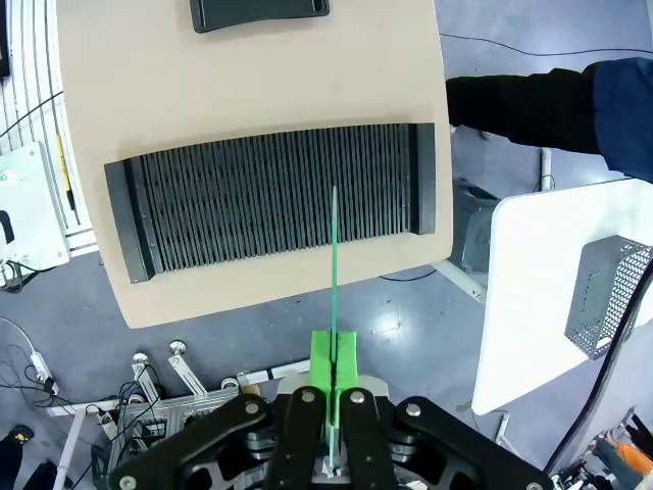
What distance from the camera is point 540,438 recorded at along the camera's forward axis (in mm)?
2804

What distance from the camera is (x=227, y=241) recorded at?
52.6 centimetres

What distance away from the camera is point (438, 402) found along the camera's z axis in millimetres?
2111

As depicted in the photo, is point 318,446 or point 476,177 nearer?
point 318,446

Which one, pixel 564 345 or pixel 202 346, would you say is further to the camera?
pixel 202 346

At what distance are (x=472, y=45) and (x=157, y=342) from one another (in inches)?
77.65

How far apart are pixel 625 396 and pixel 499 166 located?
14.141 feet

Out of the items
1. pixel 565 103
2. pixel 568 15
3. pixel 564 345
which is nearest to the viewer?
pixel 565 103

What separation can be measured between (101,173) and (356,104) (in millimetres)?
400

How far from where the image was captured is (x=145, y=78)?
434 mm

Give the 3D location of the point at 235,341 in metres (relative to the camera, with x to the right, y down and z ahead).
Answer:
(-0.416, 0.394, 1.598)

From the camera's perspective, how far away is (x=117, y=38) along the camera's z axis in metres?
0.40

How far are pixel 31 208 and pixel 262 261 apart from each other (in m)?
0.48

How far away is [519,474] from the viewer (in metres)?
0.07

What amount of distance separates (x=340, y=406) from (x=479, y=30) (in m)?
1.80

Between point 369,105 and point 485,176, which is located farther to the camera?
point 485,176

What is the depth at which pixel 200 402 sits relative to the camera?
1.48 m

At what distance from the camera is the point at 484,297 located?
88.7cm

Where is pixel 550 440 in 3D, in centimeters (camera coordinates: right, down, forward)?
(230.2, 190.7, 290.8)

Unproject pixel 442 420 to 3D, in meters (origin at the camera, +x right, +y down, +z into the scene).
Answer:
(0.033, 0.047, 0.092)

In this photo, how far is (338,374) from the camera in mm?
121

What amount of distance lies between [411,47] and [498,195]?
1.38m

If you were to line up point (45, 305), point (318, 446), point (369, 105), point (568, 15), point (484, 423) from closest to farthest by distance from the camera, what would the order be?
point (318, 446) < point (369, 105) < point (45, 305) < point (568, 15) < point (484, 423)
